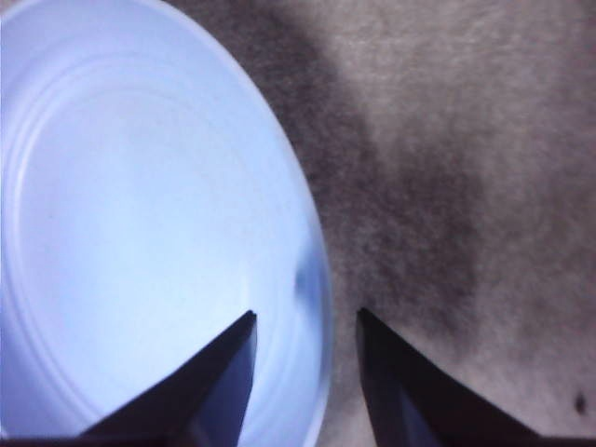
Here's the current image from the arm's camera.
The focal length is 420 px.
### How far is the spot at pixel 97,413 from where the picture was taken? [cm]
It's about 17.5cm away.

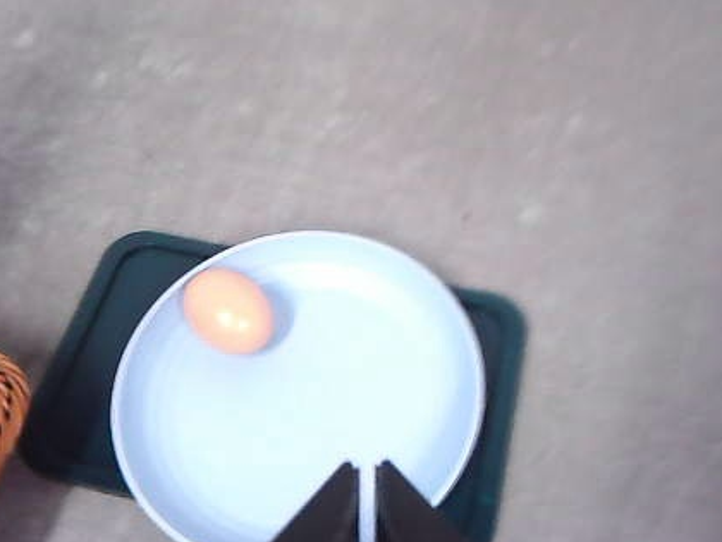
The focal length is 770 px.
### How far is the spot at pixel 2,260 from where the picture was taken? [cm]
It's about 50.5cm away.

